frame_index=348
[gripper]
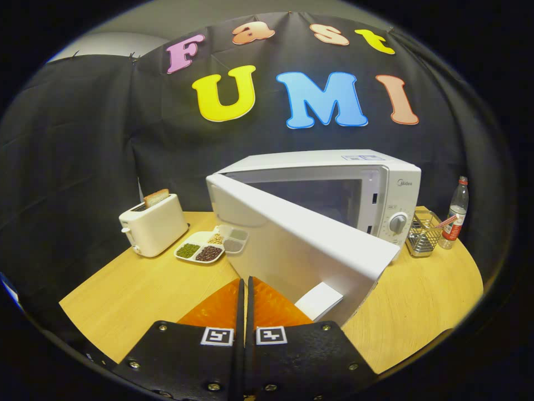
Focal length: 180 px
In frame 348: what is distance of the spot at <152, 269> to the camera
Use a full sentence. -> The camera sees the spot at <152, 269> at a depth of 400 mm.
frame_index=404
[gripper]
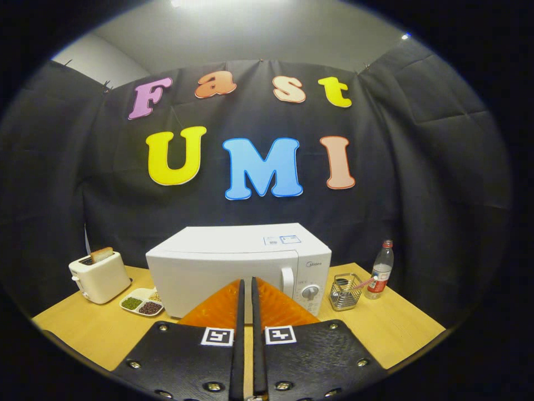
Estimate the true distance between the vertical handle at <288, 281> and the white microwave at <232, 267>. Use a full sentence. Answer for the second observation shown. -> A string stretched from the vertical handle at <288, 281> to the white microwave at <232, 267> would measure 110 mm.
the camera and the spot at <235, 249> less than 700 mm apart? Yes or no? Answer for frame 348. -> Yes.
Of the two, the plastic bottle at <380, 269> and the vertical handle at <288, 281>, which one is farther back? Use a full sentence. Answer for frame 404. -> Seen from the camera, of the plastic bottle at <380, 269> and the vertical handle at <288, 281> the further one is the plastic bottle.
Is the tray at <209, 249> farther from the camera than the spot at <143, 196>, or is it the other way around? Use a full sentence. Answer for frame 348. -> Of the tray at <209, 249> and the spot at <143, 196>, the one farther from the camera is the spot at <143, 196>.
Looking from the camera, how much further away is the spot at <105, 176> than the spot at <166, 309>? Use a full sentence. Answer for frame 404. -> Depth-wise, the spot at <105, 176> exceeds the spot at <166, 309> by 322 mm.
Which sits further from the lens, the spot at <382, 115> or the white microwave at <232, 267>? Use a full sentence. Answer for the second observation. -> From the camera's viewpoint, the farther of the white microwave at <232, 267> and the spot at <382, 115> is the spot at <382, 115>.
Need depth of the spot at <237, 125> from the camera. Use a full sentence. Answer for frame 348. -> Seen from the camera, the spot at <237, 125> lies at a depth of 710 mm.
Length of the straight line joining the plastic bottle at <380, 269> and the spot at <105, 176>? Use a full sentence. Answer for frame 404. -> The distance separating the plastic bottle at <380, 269> and the spot at <105, 176> is roughly 1227 mm.
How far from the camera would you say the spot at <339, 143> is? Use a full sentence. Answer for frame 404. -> Seen from the camera, the spot at <339, 143> lies at a depth of 793 mm.
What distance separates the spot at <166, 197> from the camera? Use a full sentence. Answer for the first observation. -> The z-distance from the camera to the spot at <166, 197> is 543 mm.
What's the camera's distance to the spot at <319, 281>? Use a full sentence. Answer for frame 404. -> Seen from the camera, the spot at <319, 281> lies at a depth of 332 mm.
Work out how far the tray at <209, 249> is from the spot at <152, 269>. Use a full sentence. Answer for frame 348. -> The 3D distance between the tray at <209, 249> and the spot at <152, 269> comes to 185 mm.
